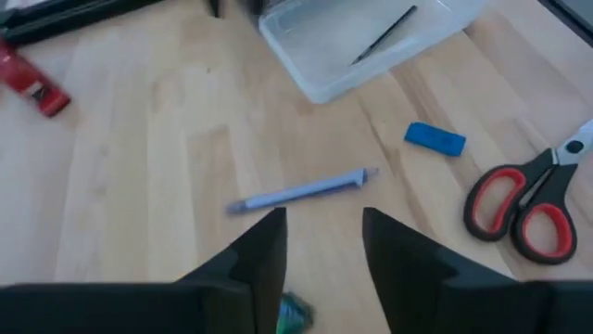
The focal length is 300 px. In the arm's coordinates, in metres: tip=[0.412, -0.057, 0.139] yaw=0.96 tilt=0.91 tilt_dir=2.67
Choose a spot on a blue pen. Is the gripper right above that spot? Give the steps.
Blue pen: pixel (353, 179)
Spot straight below the gripper: (345, 289)
Offset right in the image ≈ 0.015 m
Offset up in the image ≈ 0.089 m
Image right, in the arm's axes = (cos(yaw), sin(yaw)) = (cos(0.96), sin(0.96)) = (0.574, 0.819)
Image up, in the arm's axes = (-sin(yaw), cos(yaw)) = (-0.819, 0.574)
Move = offset right × image right + offset up × image up = 0.015 × (0.574, 0.819) + 0.089 × (-0.819, 0.574) = (-0.064, 0.063) m
Goal = tip + move = (0.412, -0.057) + (-0.064, 0.063) = (0.348, 0.006) m
Distance to move = √((-0.064)² + 0.063²) = 0.090 m
Lined up (within 0.02 m)? 0.090 ≥ 0.02, so no
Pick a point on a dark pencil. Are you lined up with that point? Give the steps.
Dark pencil: pixel (369, 50)
Spot straight below the gripper: (345, 289)
Offset right in the image ≈ 0.047 m
Offset up in the image ≈ 0.244 m
Image right, in the arm's axes = (cos(yaw), sin(yaw)) = (cos(0.96), sin(0.96)) = (0.574, 0.819)
Image up, in the arm's axes = (-sin(yaw), cos(yaw)) = (-0.819, 0.574)
Move = offset right × image right + offset up × image up = 0.047 × (0.574, 0.819) + 0.244 × (-0.819, 0.574) = (-0.173, 0.179) m
Goal = tip + move = (0.412, -0.057) + (-0.173, 0.179) = (0.239, 0.122) m
Distance to move = √((-0.173)² + 0.179²) = 0.249 m
Lined up (within 0.02 m)? 0.249 ≥ 0.02, so no
